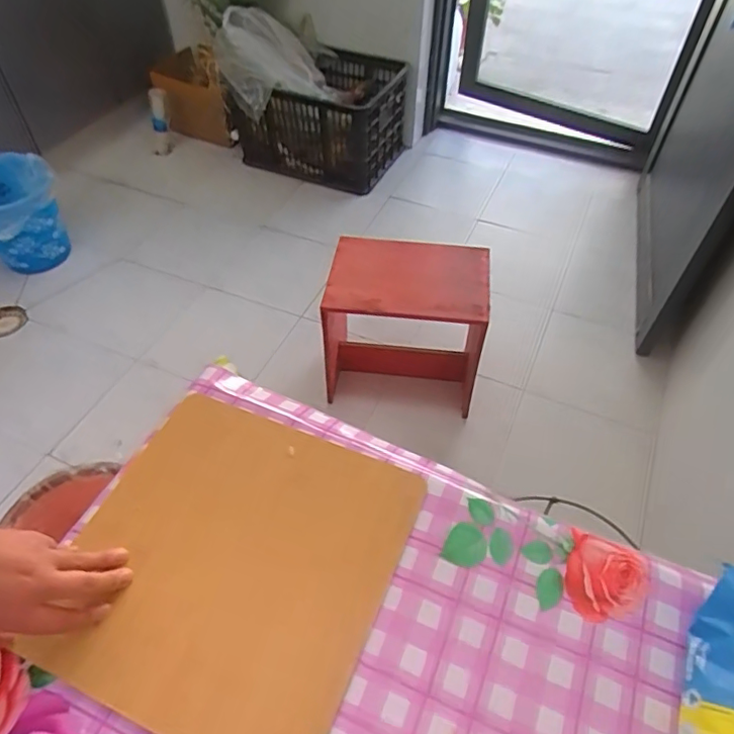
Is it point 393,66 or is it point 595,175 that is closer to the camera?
point 393,66

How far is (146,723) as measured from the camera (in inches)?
17.60

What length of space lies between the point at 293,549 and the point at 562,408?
3.257 feet

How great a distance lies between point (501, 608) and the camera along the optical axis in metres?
0.503

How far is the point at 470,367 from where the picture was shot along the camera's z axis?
131.5 cm

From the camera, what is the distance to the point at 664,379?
1.461 m

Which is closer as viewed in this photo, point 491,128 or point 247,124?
point 247,124

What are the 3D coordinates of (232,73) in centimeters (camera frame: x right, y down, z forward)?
(-36.9, -80.4, 154.5)

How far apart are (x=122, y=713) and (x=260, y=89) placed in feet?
5.151

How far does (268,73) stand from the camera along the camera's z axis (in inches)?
62.09

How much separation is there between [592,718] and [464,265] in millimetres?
868

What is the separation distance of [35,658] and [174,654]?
0.118 metres

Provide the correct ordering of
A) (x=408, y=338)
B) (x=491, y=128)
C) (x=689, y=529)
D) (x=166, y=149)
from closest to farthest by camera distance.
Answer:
(x=408, y=338), (x=689, y=529), (x=166, y=149), (x=491, y=128)

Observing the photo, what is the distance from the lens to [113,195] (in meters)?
1.754

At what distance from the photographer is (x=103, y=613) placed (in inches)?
19.65

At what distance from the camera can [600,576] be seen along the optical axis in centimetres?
51.9

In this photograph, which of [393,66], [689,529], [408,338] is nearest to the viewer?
[408,338]

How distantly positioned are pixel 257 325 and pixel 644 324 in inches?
39.69

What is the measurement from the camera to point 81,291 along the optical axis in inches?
62.03

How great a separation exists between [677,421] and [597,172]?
1.040 m

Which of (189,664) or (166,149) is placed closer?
(189,664)

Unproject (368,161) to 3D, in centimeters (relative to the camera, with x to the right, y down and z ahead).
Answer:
(0.5, -64.9, 178.1)

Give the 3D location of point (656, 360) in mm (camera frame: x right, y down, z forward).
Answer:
(749, -17, 1461)
